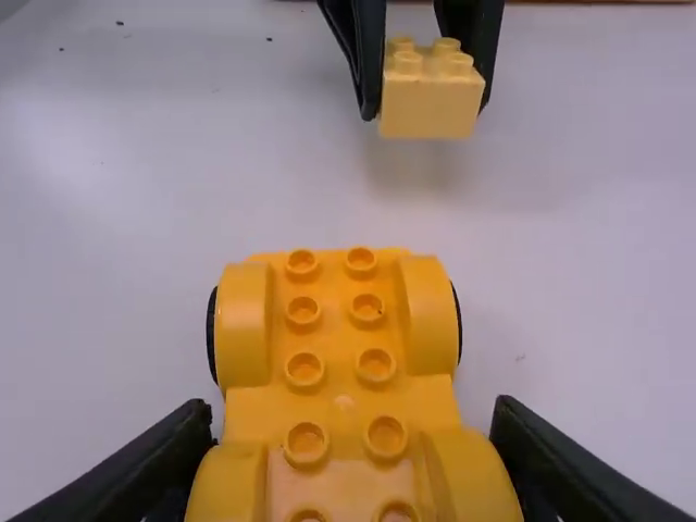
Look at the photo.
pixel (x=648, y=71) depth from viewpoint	259 mm
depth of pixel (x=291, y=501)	79 mm
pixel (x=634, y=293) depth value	141 mm
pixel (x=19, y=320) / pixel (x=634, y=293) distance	197 mm
